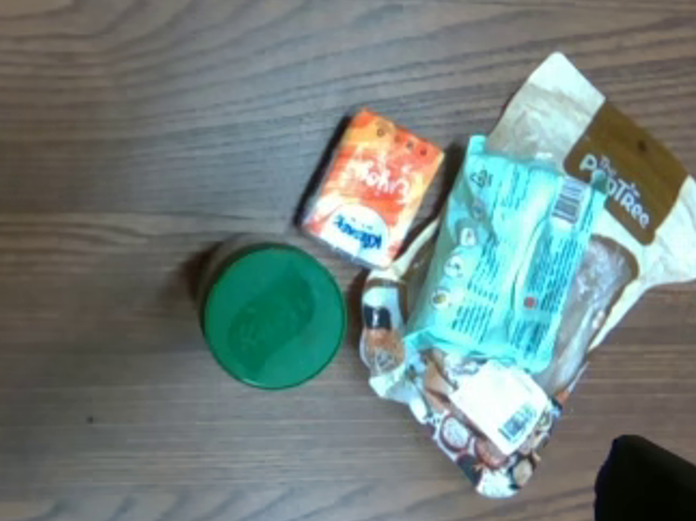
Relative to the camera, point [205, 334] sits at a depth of 313 mm.
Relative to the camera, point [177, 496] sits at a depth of 402 mm.
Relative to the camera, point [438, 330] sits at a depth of 380 mm.
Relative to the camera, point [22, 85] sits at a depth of 356 mm.
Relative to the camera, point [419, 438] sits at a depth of 434 mm.
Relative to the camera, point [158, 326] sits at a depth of 389 mm.
